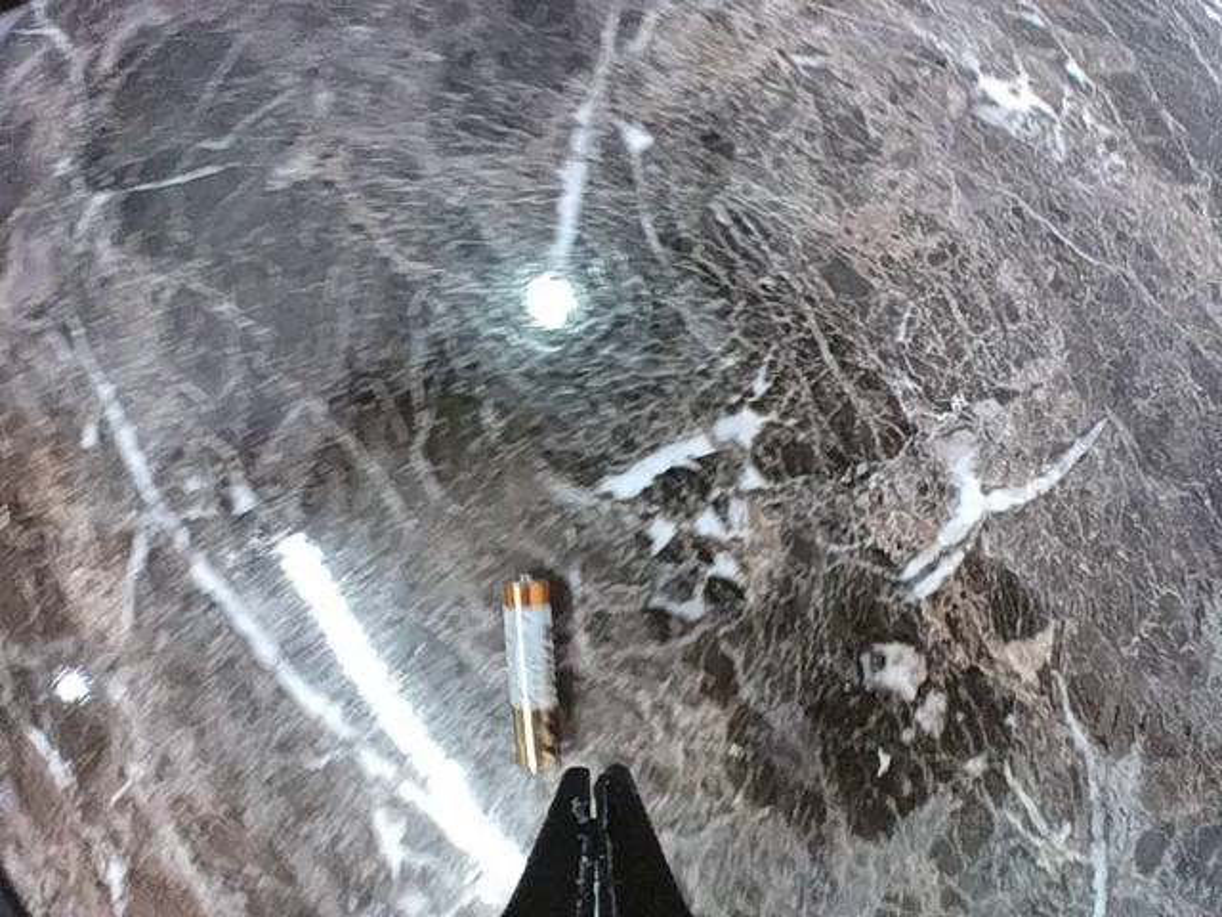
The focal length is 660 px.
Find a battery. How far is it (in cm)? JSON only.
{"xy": [527, 597], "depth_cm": 14.4}
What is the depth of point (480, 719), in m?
0.143
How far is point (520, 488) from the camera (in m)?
0.148
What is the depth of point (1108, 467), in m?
0.130
